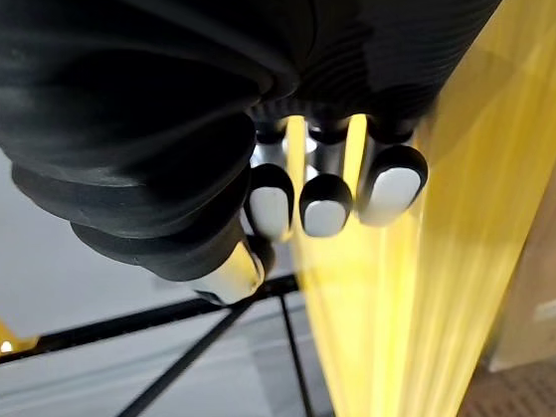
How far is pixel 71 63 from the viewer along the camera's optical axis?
4.3 centimetres

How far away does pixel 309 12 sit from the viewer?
61mm

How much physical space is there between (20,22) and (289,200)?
8.7 cm

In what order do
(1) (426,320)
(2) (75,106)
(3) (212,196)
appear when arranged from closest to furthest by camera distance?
(2) (75,106)
(3) (212,196)
(1) (426,320)

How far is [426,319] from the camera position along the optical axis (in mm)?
199

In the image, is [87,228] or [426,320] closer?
[87,228]

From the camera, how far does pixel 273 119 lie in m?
0.097

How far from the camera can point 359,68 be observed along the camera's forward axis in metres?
0.079

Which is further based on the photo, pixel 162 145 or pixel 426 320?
pixel 426 320

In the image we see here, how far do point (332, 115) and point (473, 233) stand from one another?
5.33 inches

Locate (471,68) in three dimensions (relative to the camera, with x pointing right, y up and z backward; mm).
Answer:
(84, 60, -133)

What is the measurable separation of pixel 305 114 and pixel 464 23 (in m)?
0.045

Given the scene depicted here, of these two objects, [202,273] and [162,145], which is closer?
[162,145]

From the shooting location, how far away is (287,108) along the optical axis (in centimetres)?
9.1

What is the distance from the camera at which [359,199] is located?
0.399ft

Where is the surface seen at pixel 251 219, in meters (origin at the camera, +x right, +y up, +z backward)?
(-0.010, -0.004, -0.113)

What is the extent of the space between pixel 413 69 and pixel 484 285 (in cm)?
18.6

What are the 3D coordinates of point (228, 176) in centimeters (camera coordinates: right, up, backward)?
(-1.1, 0.7, -6.9)

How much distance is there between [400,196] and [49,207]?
0.350 ft

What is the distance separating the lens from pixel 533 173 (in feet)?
0.561

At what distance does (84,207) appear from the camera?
0.063m

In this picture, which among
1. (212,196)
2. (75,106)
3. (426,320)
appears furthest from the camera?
(426,320)

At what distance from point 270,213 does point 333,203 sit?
0.96 inches
